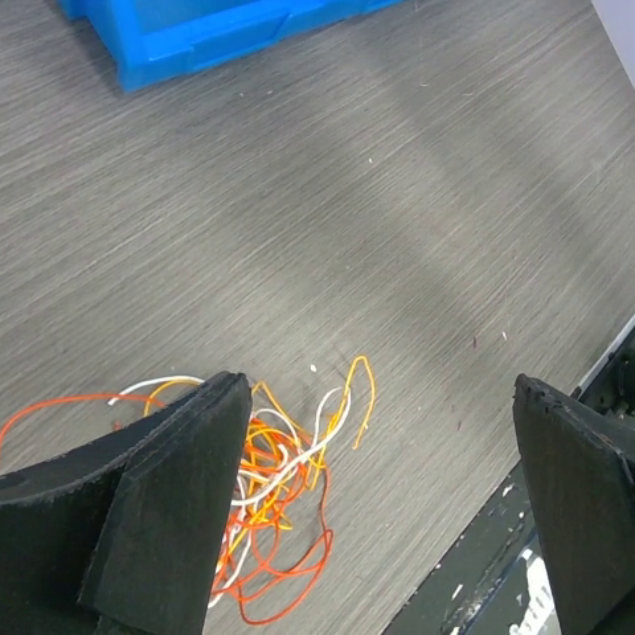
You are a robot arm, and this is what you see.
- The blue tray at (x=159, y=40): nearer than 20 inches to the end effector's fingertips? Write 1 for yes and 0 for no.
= 1
